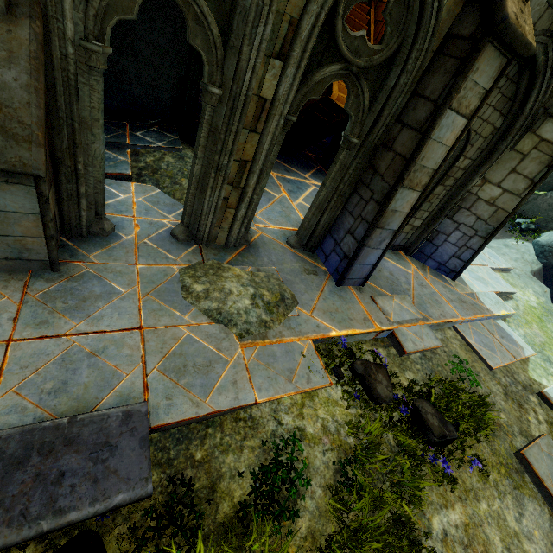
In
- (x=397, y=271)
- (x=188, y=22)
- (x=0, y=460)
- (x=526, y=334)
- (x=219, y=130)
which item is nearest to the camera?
(x=0, y=460)

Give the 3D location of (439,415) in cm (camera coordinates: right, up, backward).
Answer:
(232, -198, -395)

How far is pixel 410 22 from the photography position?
3.39 meters

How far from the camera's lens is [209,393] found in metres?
2.91

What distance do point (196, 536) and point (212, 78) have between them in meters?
4.42

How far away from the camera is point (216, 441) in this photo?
108 inches

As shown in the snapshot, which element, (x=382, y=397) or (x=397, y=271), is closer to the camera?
(x=382, y=397)

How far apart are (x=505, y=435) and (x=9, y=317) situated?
682cm

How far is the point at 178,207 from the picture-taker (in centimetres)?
512

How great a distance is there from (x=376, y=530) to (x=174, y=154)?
22.4 feet

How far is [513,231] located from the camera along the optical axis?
12719 millimetres

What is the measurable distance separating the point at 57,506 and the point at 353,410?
2.98 metres

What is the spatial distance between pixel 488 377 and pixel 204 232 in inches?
233

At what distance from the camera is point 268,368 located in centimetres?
340

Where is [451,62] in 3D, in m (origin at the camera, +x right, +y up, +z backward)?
(2.20, 2.69, -3.48)

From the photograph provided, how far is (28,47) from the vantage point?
85.0 inches

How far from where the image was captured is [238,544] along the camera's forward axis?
221 cm

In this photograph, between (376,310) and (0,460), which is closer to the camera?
(0,460)

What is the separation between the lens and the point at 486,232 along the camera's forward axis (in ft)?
21.6

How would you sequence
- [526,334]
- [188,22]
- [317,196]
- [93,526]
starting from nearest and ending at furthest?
[93,526] < [188,22] < [317,196] < [526,334]

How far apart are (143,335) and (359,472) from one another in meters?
2.79

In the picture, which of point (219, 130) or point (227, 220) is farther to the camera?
point (227, 220)

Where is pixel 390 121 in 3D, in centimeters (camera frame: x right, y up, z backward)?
(168, 230, -409)
